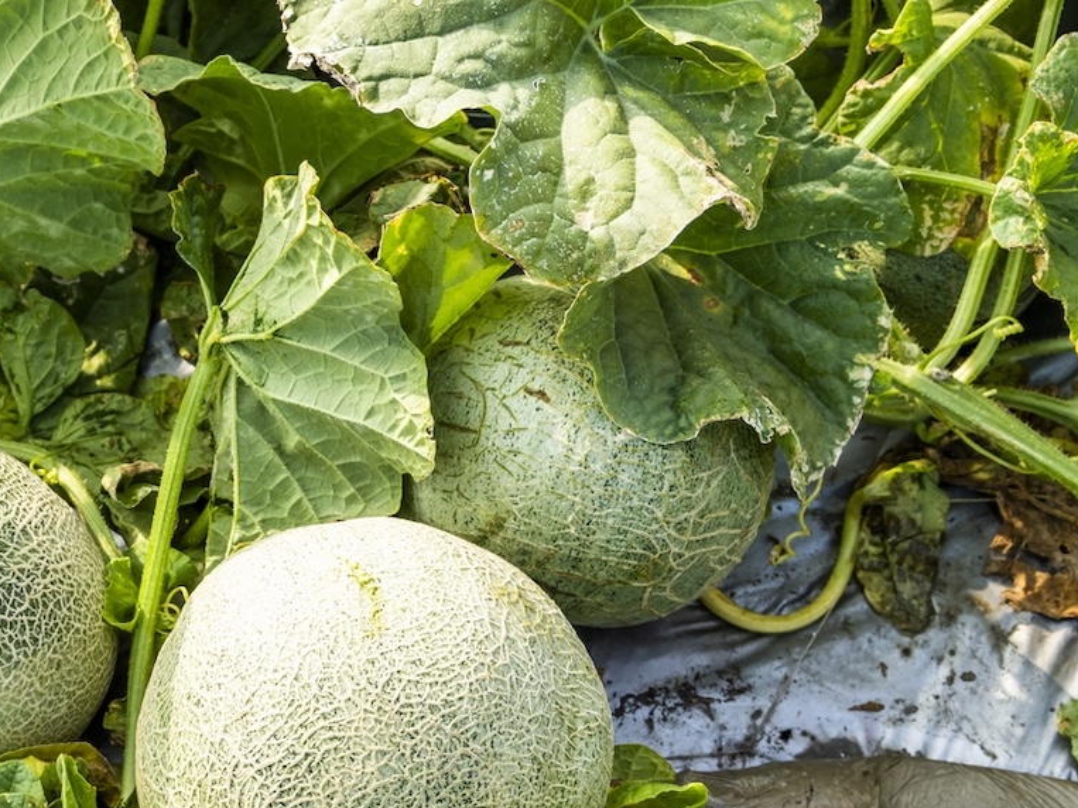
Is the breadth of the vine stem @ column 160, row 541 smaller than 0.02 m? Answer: Yes
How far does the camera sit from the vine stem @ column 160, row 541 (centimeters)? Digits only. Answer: 65.0
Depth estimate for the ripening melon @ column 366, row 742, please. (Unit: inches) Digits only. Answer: 22.0
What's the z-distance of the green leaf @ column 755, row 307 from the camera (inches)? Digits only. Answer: 25.8
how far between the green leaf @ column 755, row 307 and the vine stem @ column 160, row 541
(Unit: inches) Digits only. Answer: 8.7
